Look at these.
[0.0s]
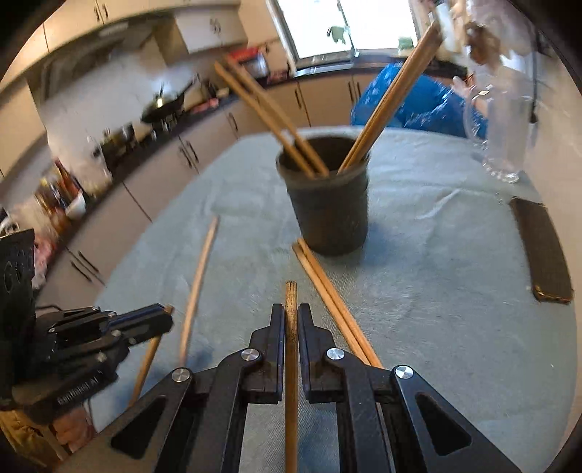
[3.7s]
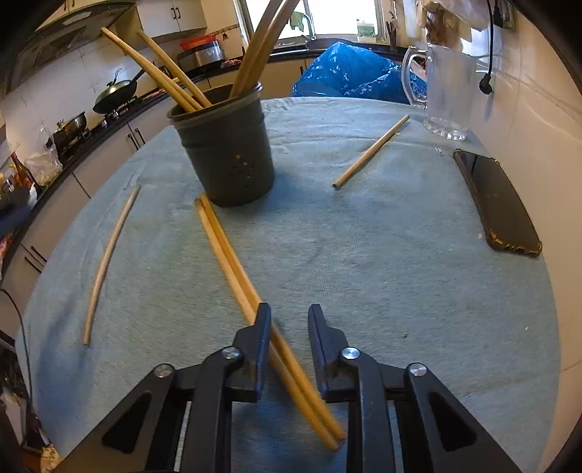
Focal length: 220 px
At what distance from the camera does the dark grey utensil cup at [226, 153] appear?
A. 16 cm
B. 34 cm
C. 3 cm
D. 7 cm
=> A
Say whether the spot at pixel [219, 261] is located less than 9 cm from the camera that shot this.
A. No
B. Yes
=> A
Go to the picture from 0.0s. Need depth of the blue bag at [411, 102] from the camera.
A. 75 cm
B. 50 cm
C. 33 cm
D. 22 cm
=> B
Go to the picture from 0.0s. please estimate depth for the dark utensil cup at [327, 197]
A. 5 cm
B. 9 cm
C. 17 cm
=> C
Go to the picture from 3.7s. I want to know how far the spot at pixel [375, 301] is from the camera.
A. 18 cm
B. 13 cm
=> B
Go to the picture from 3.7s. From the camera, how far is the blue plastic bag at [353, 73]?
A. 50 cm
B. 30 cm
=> A
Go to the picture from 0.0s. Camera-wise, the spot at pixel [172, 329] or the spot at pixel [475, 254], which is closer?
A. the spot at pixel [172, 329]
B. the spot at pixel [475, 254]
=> B
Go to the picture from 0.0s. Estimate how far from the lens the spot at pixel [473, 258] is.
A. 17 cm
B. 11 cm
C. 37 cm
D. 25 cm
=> A
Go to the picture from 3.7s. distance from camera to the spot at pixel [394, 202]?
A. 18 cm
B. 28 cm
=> A
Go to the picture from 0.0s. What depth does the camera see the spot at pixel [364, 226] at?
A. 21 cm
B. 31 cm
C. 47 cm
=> A
